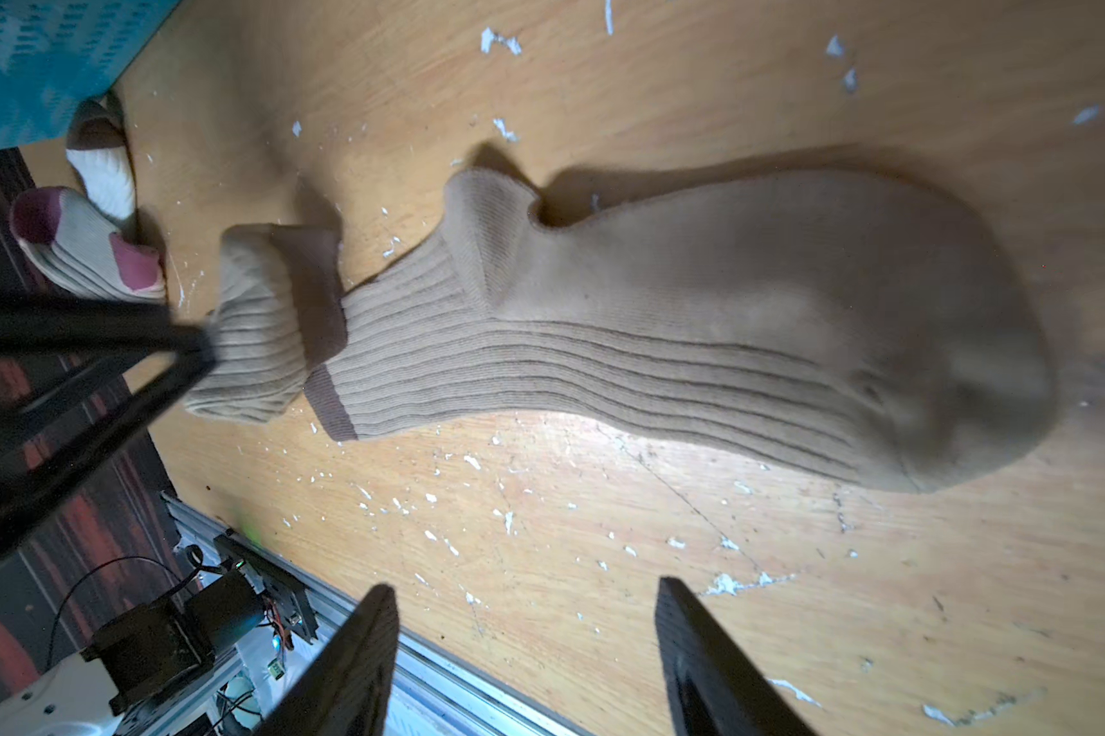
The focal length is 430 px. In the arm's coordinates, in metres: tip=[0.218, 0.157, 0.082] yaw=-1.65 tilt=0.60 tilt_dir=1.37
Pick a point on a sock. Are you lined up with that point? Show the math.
Sock: at (797, 321)
Going straight down, the gripper lands at: (638, 438)
Gap right in the image: about 0.037 m
Gap up in the image: about 0.048 m
Image right, in the arm's axes = (cos(yaw), sin(yaw)) = (cos(-1.65), sin(-1.65)) = (-0.079, -0.997)
Image up, in the arm's axes = (-sin(yaw), cos(yaw)) = (0.997, -0.079)
Move = gap right * image right + gap up * image up = 0.037 * (-0.079, -0.997) + 0.048 * (0.997, -0.079) = (0.045, -0.041) m
Target = tip + move = (0.218, 0.157) + (0.045, -0.041) = (0.263, 0.116) m
Length of the move = sqrt(0.045^2 + (-0.041)^2) = 0.061 m
Lined up (within 0.02 m)? 0.061 >= 0.02, so no
